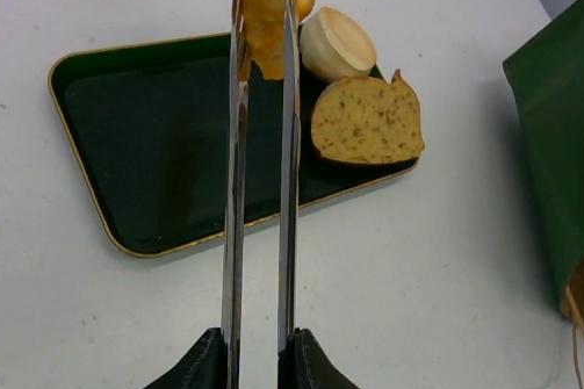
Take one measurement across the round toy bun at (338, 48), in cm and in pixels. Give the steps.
Physical size ≈ 7.0 cm
Endpoints: (331, 7), (343, 77)
Size in the image = √((343 - 331)² + (77 - 7)²) = 71 px
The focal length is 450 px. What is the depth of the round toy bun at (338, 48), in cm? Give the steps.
Depth = focal length × physical size / size in the image = 450 × 7.0 / 71 = 44.4 cm
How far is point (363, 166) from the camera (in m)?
0.434
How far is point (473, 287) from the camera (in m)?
0.460
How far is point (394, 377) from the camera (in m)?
0.399
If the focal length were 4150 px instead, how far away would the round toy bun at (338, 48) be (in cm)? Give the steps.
Depth = focal length × physical size / size in the image = 4150 × 7.0 / 71 = 409.2 cm
